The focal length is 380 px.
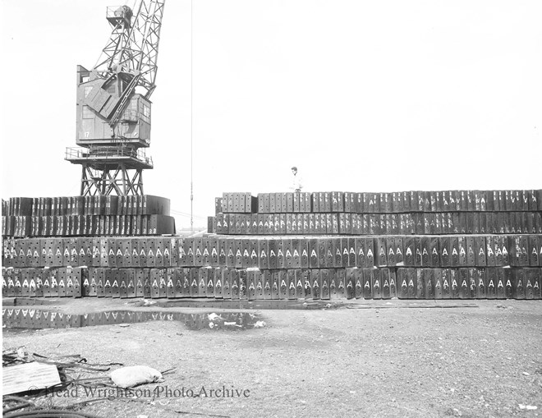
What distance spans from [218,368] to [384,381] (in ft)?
10.0

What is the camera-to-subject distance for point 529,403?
5.64 meters

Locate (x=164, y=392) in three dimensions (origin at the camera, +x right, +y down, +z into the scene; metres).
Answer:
(-1.70, 2.93, 6.01)

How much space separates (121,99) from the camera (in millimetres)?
30375

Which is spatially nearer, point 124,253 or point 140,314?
point 140,314

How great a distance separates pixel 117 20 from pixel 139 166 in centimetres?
1360

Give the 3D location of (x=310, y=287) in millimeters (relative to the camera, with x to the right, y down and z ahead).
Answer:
(1651, 3338, 15953)

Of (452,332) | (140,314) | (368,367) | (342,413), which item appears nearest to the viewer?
(342,413)

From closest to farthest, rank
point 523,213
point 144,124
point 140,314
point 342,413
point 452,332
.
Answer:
point 342,413 < point 452,332 < point 140,314 < point 523,213 < point 144,124

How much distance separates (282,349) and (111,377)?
12.5ft

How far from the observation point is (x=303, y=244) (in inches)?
630

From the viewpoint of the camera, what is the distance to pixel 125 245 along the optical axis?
16609 millimetres

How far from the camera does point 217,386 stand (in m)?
6.32

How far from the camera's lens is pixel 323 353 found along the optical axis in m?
8.34

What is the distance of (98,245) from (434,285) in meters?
14.5

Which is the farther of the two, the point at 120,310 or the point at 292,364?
the point at 120,310

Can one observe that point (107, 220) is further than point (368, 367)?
Yes

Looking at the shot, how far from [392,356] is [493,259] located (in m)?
10.1

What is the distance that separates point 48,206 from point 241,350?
49.4 feet

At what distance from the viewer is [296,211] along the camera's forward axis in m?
17.4

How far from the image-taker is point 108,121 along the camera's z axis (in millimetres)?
30141

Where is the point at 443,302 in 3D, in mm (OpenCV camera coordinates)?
(6820, 3694, 14867)

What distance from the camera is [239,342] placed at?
9305mm
